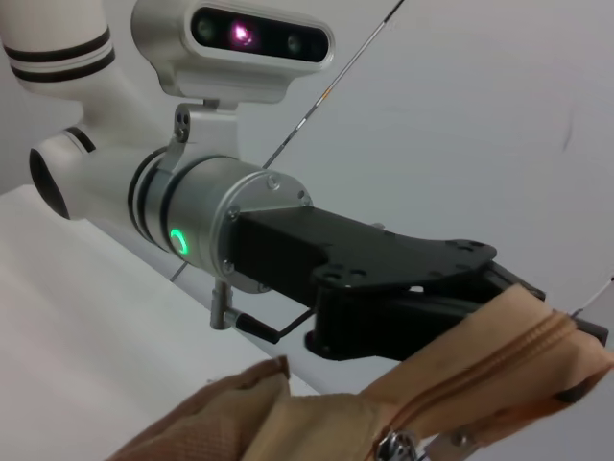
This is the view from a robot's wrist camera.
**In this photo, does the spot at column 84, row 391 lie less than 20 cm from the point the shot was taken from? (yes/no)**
No

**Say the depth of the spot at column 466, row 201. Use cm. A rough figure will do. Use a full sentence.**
The depth of the spot at column 466, row 201 is 67 cm.

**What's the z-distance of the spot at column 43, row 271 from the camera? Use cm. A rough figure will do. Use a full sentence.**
From the viewpoint of this photo, the spot at column 43, row 271 is 54 cm away.

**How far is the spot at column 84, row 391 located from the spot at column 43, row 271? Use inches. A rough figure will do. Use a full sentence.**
Going straight from the spot at column 84, row 391 to the spot at column 43, row 271 covers 5 in.

